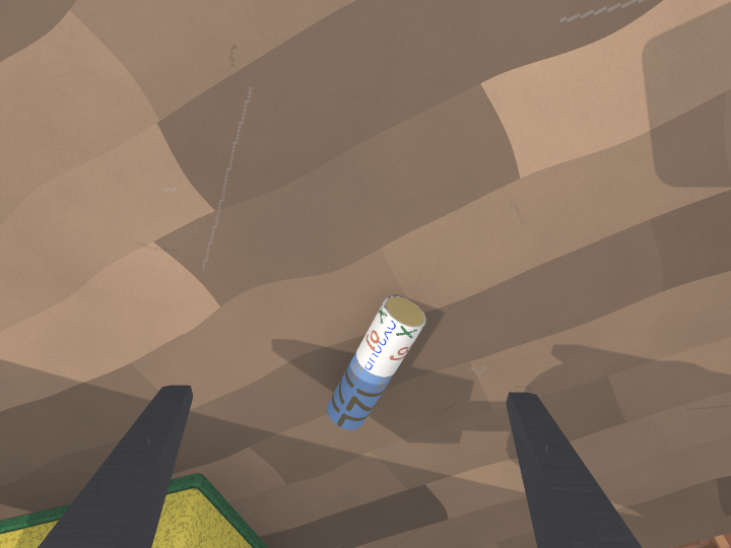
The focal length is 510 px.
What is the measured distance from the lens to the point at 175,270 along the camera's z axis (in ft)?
0.502

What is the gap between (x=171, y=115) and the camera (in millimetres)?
127

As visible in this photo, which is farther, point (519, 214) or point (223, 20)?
point (519, 214)

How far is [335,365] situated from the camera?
0.176m

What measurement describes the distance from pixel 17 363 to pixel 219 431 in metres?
0.073

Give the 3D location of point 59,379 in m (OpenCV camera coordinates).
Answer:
(-0.108, 0.037, 0.178)

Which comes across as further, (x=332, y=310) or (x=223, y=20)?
(x=332, y=310)

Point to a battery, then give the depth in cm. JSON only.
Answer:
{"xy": [376, 361], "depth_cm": 15.6}

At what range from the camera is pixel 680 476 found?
215 millimetres

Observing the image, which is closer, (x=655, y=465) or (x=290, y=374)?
(x=290, y=374)

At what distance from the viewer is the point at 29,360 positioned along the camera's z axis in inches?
6.81

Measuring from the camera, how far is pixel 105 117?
0.416 feet

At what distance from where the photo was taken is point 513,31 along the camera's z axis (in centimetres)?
11.7

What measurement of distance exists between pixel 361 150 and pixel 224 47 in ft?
0.133

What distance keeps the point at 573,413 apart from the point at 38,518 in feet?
0.749

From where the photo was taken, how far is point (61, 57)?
0.390 ft

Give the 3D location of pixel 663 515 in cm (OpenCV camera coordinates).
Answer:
(13.7, 11.0, 23.2)
